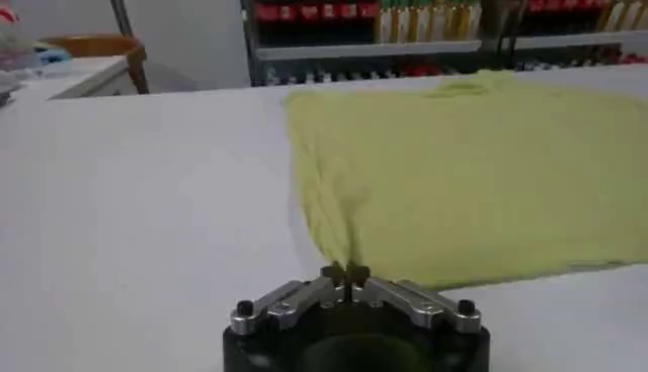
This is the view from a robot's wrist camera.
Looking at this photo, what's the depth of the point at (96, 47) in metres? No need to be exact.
1.41m
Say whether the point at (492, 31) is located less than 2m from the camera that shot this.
yes
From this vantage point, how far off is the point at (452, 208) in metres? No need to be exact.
0.29m
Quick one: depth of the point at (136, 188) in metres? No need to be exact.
0.33m
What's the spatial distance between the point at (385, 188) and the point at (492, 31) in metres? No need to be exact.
1.26m
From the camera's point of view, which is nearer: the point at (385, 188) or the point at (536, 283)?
the point at (536, 283)
